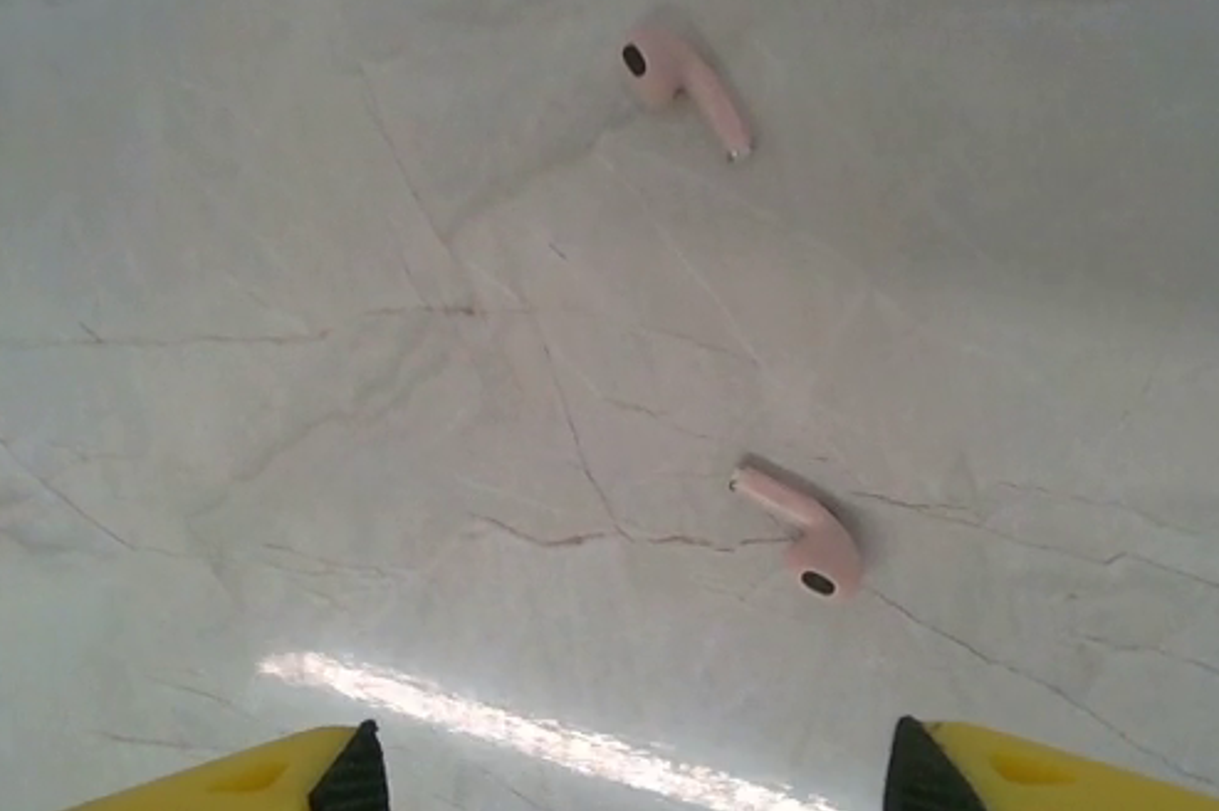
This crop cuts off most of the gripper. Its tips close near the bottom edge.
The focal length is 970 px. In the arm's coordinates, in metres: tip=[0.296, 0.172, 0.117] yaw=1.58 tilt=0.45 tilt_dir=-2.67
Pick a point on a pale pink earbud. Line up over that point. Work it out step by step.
Pale pink earbud: at (824, 560)
Spot straight below the gripper: (746, 548)
Error right in the picture: about 0.016 m
Error up in the picture: about 0.001 m
Picture right, in the arm's axes = (cos(yaw), sin(yaw)) = (cos(1.58), sin(1.58)) = (-0.009, 1.000)
Picture up, in the arm's axes = (-sin(yaw), cos(yaw)) = (-1.000, -0.009)
Move = error right * picture right + error up * picture up = 0.016 * (-0.009, 1.000) + 0.001 * (-1.000, -0.009) = (-0.001, 0.016) m
Goal = tip + move = (0.296, 0.172) + (-0.001, 0.016) = (0.295, 0.188) m
Distance to move = sqrt((-0.001)^2 + 0.016^2) = 0.016 m
Lined up before the move (within 0.02 m)? 0.016 < 0.02, so yes
